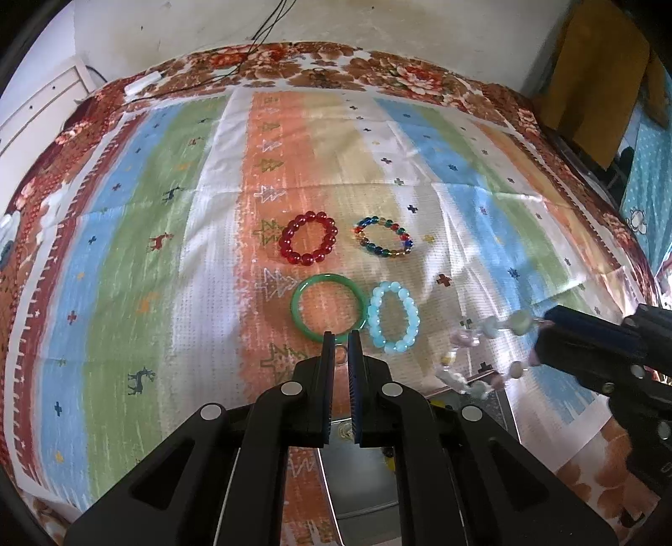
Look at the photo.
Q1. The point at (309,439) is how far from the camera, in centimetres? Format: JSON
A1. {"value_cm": 6.5}

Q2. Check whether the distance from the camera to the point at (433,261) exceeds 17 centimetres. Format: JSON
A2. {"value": true}

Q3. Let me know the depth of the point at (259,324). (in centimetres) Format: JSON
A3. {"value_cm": 22.9}

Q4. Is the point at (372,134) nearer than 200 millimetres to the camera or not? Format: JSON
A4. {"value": false}

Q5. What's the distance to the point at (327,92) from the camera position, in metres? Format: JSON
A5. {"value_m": 0.556}

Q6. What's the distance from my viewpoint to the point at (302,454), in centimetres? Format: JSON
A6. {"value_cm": 17.3}

